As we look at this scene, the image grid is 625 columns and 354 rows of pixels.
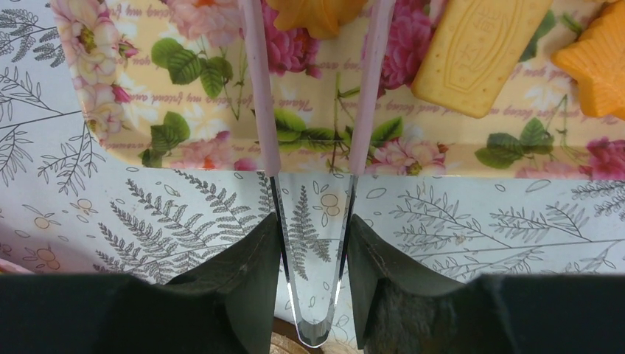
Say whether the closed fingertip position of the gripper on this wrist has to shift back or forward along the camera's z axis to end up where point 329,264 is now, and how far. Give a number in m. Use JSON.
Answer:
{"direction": "forward", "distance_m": 0.035}

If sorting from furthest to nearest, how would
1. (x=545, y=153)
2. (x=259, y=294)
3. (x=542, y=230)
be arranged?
(x=542, y=230) → (x=545, y=153) → (x=259, y=294)

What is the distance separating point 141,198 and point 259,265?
121mm

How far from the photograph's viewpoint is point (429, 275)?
0.254ft

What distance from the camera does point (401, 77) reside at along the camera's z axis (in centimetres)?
13.7

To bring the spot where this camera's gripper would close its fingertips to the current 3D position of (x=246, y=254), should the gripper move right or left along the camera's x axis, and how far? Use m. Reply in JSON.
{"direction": "left", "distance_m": 0.019}

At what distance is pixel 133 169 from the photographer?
0.553 ft

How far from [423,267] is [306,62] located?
3.81 inches

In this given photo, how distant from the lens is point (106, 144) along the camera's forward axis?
0.475 feet

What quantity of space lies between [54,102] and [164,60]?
6.6cm

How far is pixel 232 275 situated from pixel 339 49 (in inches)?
4.00

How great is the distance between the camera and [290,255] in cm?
18.2

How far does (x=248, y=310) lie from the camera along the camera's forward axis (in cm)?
7.3

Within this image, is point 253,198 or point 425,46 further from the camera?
point 253,198

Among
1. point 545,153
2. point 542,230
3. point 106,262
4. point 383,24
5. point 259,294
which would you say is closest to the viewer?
point 259,294

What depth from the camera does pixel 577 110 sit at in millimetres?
138

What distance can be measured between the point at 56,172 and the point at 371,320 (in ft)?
0.611

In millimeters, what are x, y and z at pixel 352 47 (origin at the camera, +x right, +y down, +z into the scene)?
(16, -56, 134)

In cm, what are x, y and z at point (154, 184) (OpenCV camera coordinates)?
(-8.7, 0.2, 17.1)

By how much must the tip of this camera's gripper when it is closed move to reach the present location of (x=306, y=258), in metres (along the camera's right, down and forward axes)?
(-0.004, 0.027, 0.035)

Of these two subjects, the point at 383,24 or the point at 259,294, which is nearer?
the point at 259,294

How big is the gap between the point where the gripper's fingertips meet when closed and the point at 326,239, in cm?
3.3

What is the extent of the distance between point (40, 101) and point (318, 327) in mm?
198

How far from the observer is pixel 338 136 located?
151 millimetres

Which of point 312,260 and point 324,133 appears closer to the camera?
point 324,133

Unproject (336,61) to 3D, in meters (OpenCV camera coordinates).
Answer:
(0.009, -0.051, 0.136)

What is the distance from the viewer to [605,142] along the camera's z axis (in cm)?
14.3
